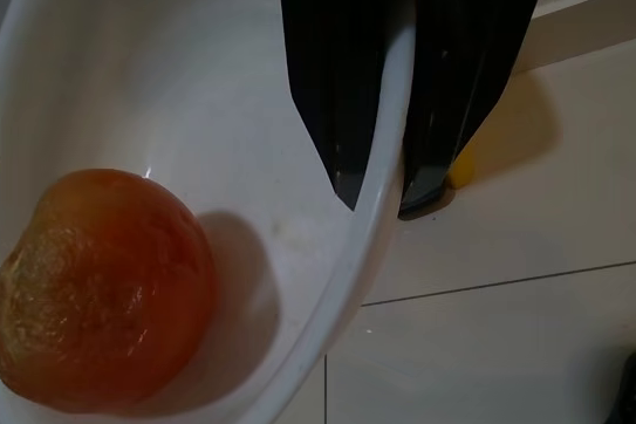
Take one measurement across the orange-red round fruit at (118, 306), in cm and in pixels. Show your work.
Real size ~ 5.1 cm
Edge pixels: (15, 247), (195, 351)
Size in the image = sqrt((195 - 15)**2 + (351 - 247)**2) = 208 px
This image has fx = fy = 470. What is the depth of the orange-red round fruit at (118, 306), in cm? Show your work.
Distance from the camera = focal length * real size / size in the image = 470 * 5.1 / 208 = 11.5 cm
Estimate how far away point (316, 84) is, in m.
0.07
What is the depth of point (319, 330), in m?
0.07
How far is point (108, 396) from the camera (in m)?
0.12
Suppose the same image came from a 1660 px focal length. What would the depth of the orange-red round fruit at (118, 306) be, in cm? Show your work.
Distance from the camera = focal length * real size / size in the image = 1660 * 5.1 / 208 = 40.7 cm
